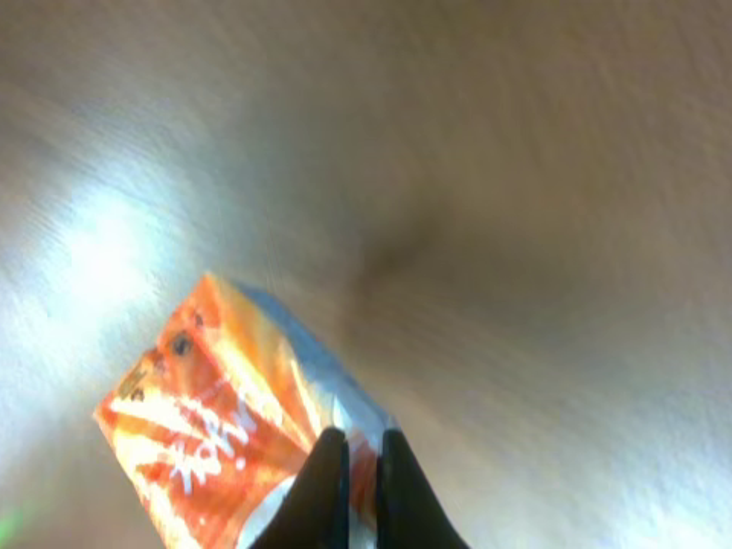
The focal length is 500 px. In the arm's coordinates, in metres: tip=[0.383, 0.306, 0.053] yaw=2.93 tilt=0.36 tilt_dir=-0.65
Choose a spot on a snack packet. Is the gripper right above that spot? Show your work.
Snack packet: at (192, 459)
Where the gripper would land: (359, 454)
Offset right in the image ≈ -0.052 m
Offset up in the image ≈ -0.024 m
Image right, in the arm's axes = (cos(yaw), sin(yaw)) = (cos(2.93), sin(2.93)) = (-0.978, 0.210)
Image up, in the arm's axes = (-sin(yaw), cos(yaw)) = (-0.210, -0.978)
Move = offset right × image right + offset up × image up = -0.052 × (-0.978, 0.210) + (-0.024) × (-0.210, -0.978) = (0.056, 0.013) m
New position = tip + move = (0.383, 0.306) + (0.056, 0.013) = (0.439, 0.319) m
Distance to move = √(0.056² + 0.013²) = 0.057 m
Lined up (within 0.02 m)? 0.057 ≥ 0.02, so no
